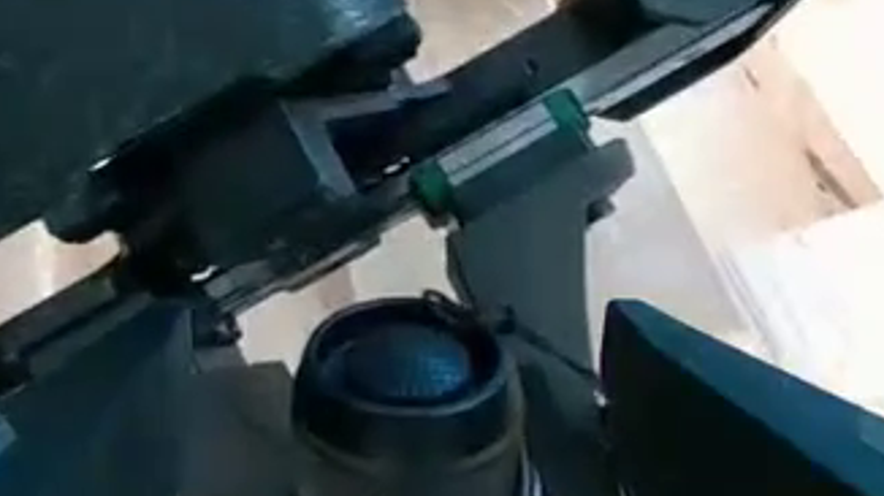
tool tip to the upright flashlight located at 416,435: 0.6 in.
